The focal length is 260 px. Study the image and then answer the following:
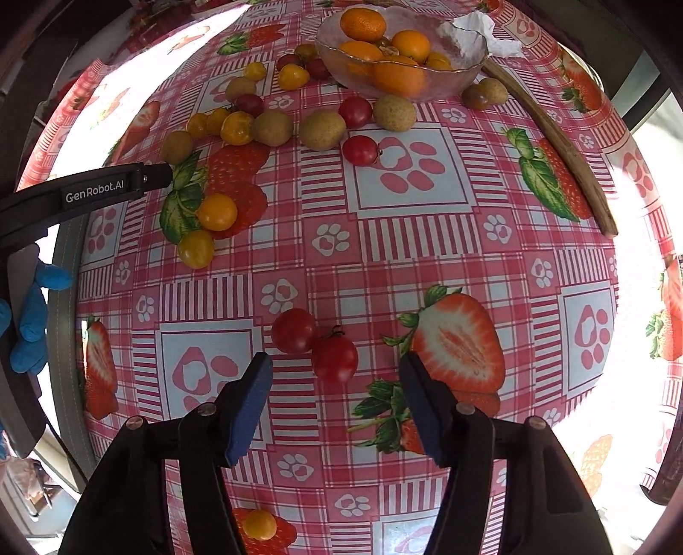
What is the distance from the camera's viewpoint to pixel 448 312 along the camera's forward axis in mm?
124

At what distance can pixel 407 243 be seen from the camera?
0.134 metres

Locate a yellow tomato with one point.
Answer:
(260, 524)

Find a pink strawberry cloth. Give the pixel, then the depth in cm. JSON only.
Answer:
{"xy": [384, 264], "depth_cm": 13.3}

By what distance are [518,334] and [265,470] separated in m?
0.156

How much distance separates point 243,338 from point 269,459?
0.219ft

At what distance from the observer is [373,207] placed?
0.141 meters

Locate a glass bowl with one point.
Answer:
(465, 71)

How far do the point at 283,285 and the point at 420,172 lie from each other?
0.106 m

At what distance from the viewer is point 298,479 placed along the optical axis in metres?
0.112

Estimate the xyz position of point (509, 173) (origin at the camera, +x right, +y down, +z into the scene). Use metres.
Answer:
(0.120, -0.082, 0.139)

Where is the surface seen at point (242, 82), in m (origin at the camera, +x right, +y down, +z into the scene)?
(-0.077, -0.173, 0.156)

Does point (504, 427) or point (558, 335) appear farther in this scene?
point (558, 335)

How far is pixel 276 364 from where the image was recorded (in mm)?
126

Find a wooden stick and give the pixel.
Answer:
[559, 144]

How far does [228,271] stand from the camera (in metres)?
0.140

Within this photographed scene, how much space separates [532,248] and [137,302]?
0.847 ft

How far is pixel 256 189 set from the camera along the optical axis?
15.1 cm

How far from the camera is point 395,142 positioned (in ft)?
0.493

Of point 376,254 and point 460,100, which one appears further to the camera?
point 460,100
